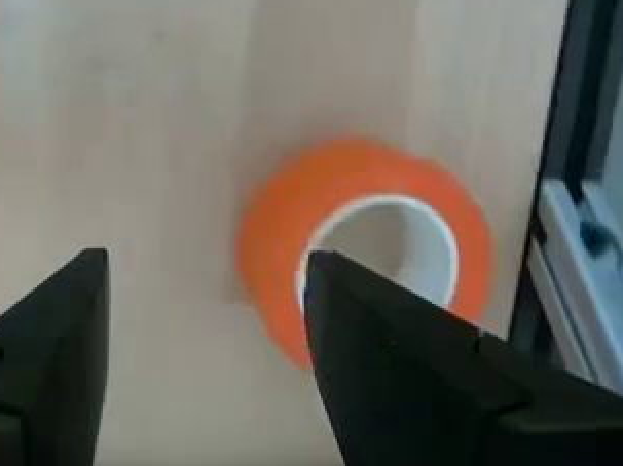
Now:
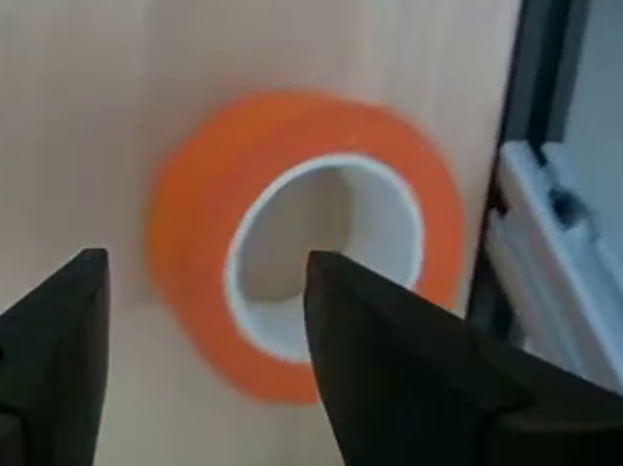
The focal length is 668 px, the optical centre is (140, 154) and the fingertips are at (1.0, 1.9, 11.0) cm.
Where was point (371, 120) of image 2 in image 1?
[419, 170]
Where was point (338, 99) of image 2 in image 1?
[392, 152]
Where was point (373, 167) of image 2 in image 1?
[420, 207]
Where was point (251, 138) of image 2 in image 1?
[323, 181]
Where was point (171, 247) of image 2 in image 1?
[256, 261]
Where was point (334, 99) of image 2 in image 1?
[389, 152]
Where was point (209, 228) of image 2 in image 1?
[285, 246]
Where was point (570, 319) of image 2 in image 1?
[594, 337]
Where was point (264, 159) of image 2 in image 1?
[331, 195]
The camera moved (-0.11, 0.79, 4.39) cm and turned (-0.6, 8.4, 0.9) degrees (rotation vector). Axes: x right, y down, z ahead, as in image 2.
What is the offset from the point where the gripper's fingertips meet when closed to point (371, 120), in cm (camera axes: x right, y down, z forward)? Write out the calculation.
Match in image 1: (419, 170)
Lens distortion: small
With the camera's turn undone = (419, 170) rotated by (0.6, -8.4, -0.9) degrees = (310, 159)
Shift in x = 310 − 371 = -61 px
Pixels from centre = 310 − 140 = 170 px
Depth = (focal length × move right − pixels from centre × move ahead) / shift = (668 × (-0.11) − 170 × 4.39) / (-61) = (-73.48 − 746.3) / (-61) = -819.78 / (-61) = 13.4 cm
Right of the camera = (x − centre x) × depth / focal length = (371 − 140) × 13.4 / 668 = 4.6 cm
Down from the camera = (y − centre y) × depth / focal length = (120 − 154) × 13.4 / 668 = -0.7 cm
Offset = (right, down, depth) − fingertips = (4.6, -0.7, 13.4) − (1.0, 1.9, 11.0) = (3.6, -2.6, 2.4) cm
Is that point where the fingertips would close? no
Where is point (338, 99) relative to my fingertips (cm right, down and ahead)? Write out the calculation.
Match in image 1: (392, 152)
Lens distortion: small
With the camera's turn undone = (392, 152) rotated by (0.6, -8.4, -0.9) degrees = (285, 142)
Shift in x = 285 − 338 = -53 px
Pixels from centre = 285 − 140 = 145 px
Depth = (focal length × move right − pixels from centre × move ahead) / shift = (668 × (-0.11) − 145 × 4.39) / (-53) = (-73.48 − 636.55) / (-53) = -710.03 / (-53) = 13.4 cm
Right of the camera = (x − centre x) × depth / focal length = (338 − 140) × 13.4 / 668 = 4.0 cm
Down from the camera = (y − centre y) × depth / focal length = (99 − 154) × 13.4 / 668 = -1.1 cm
Offset = (right, down, depth) − fingertips = (4.0, -1.1, 13.4) − (1.0, 1.9, 11.0) = (3.0, -3.0, 2.4) cm
Is that point where the fingertips would close? no
